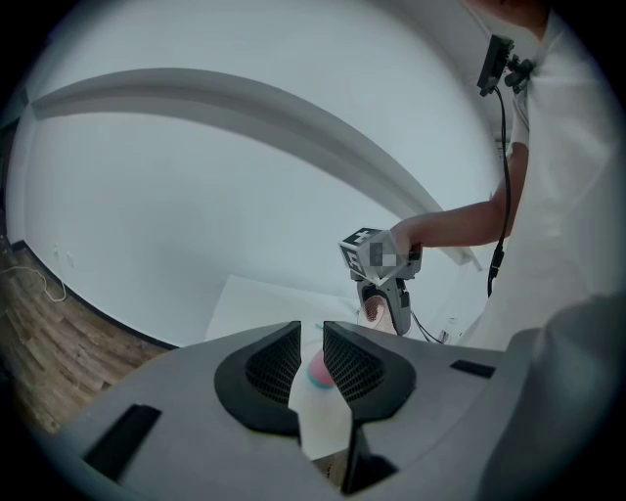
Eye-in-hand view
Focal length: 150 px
Need to know if the pink container located at <319, 368> is further from the camera than the desk located at <253, 303>. no
Which sits in front relative to the camera, pixel <244, 183> or pixel <289, 335>? Pixel <289, 335> is closer to the camera.
Is it the case that pixel <285, 312> is closer to the camera than pixel <348, 297>? yes
